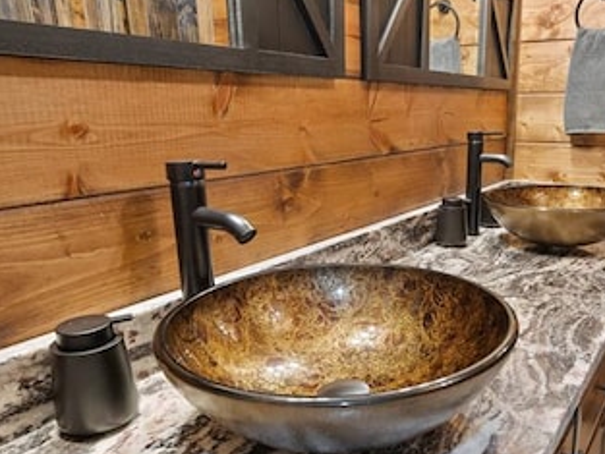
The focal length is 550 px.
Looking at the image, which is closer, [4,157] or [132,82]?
[4,157]

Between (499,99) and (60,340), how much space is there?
162 cm

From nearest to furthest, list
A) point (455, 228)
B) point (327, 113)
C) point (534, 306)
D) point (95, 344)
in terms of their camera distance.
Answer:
point (95, 344) < point (534, 306) < point (327, 113) < point (455, 228)

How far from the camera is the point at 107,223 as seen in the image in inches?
30.8

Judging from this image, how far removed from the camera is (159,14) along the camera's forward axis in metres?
0.84

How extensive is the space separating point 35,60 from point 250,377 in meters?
0.45

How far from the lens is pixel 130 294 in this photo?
0.81 metres

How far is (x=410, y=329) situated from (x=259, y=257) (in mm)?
320

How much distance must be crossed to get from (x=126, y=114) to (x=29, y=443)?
0.42m

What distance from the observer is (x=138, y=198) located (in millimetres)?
817

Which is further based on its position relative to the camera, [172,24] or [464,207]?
[464,207]

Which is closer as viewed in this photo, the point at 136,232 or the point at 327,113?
the point at 136,232

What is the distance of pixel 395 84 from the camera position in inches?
51.3

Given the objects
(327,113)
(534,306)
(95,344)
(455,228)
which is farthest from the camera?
(455,228)

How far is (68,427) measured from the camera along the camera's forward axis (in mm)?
651

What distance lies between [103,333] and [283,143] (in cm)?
49

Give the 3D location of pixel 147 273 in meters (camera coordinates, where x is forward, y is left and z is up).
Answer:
(0.83, 0.21, -0.07)

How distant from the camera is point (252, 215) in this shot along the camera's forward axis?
98cm

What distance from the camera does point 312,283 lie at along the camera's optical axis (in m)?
0.85

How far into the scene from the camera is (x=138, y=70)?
2.63 feet

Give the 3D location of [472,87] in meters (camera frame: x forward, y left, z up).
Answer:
(1.64, -0.52, 0.42)

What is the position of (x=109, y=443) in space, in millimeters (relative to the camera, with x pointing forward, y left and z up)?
(639, 208, -242)

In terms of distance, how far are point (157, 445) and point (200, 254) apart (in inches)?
10.3
